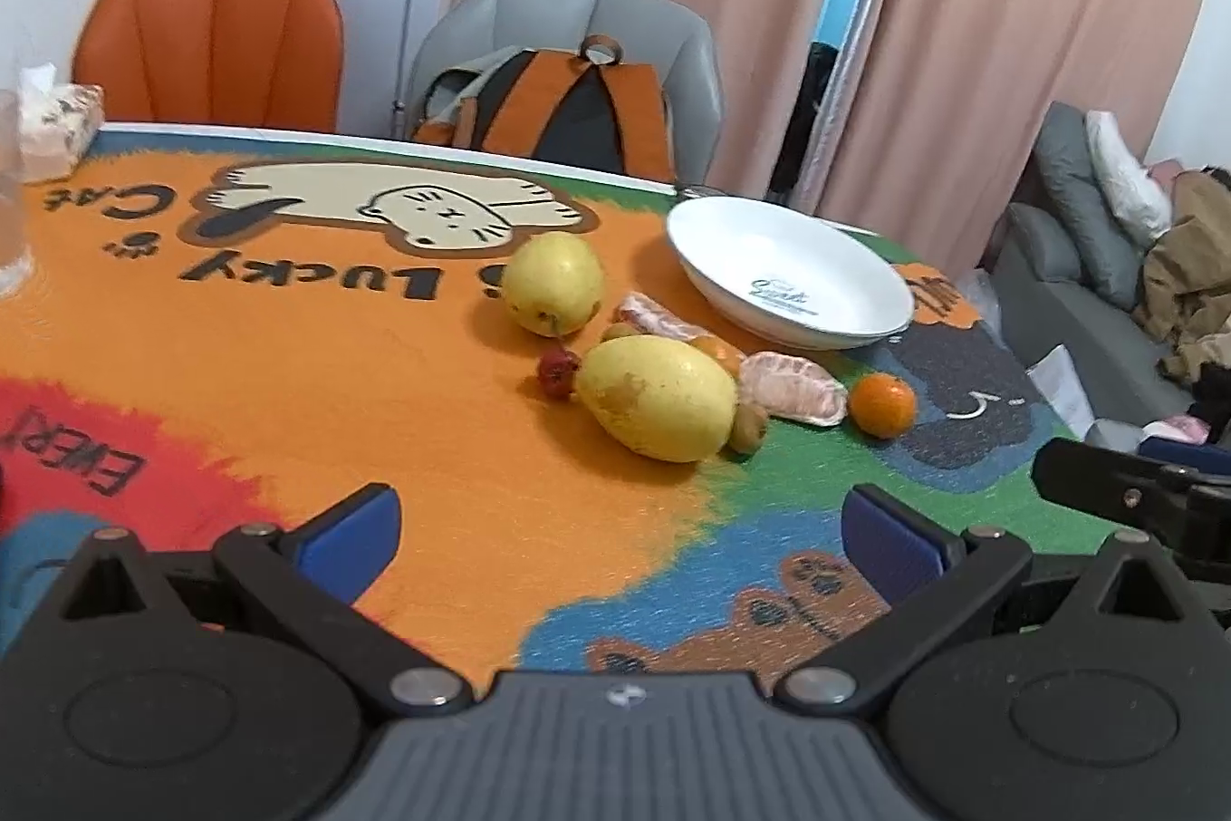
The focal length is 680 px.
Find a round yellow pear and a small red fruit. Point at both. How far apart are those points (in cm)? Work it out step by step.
Round yellow pear: pixel (552, 283), depth ≈ 38.1 cm
Small red fruit: pixel (557, 368), depth ≈ 36.1 cm
Difference across the image ≈ 4.7 cm
Depth difference = 38.1 - 36.1 = 2.0 cm
Total distance = sqrt(difference across the image^2 + depth difference^2) = sqrt(4.7^2 + 2.0^2) = 5.1 cm
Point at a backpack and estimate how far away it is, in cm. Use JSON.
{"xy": [527, 102], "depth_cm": 86.8}
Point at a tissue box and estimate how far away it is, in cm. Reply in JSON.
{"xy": [74, 111], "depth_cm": 44.7}
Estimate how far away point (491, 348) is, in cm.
39.7
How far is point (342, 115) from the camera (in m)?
1.14
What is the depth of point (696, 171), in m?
0.95
